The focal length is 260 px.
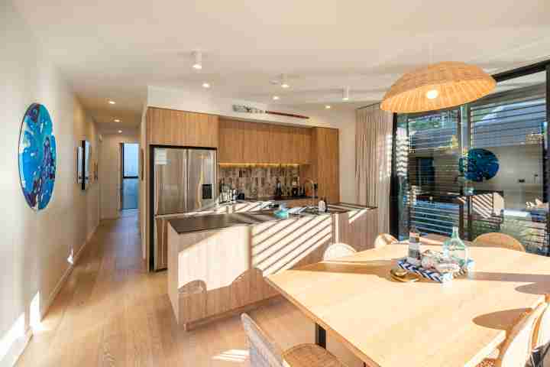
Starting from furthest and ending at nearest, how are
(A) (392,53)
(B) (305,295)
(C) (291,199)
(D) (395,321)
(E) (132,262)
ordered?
(C) (291,199) > (E) (132,262) > (A) (392,53) > (B) (305,295) > (D) (395,321)

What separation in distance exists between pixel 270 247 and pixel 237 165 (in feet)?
8.76

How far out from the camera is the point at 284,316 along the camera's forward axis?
2.61 m

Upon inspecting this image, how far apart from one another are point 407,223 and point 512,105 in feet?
7.27

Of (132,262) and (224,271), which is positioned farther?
(132,262)

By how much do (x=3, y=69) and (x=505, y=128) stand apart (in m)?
5.01

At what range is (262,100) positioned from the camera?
462 cm

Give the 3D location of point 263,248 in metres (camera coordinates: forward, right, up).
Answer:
(2.69, -0.12, -0.66)

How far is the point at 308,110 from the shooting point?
5.27 m

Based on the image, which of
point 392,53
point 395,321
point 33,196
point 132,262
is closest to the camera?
point 395,321

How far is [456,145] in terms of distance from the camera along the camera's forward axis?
3.81 m

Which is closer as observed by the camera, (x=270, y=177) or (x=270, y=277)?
(x=270, y=277)

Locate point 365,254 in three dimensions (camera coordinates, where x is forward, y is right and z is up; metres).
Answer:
(2.11, 0.73, -0.57)

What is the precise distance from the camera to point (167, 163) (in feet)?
12.6

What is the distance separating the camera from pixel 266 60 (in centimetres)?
292

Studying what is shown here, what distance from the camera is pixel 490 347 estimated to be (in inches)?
40.2

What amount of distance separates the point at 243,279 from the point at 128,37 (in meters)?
2.52

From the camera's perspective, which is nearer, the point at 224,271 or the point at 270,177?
the point at 224,271

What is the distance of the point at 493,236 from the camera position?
8.53 ft

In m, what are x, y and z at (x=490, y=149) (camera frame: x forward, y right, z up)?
(3.42, 2.81, 0.44)

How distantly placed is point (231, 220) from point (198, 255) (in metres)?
0.55

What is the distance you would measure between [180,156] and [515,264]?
3.90 m

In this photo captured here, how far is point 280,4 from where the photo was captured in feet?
6.37
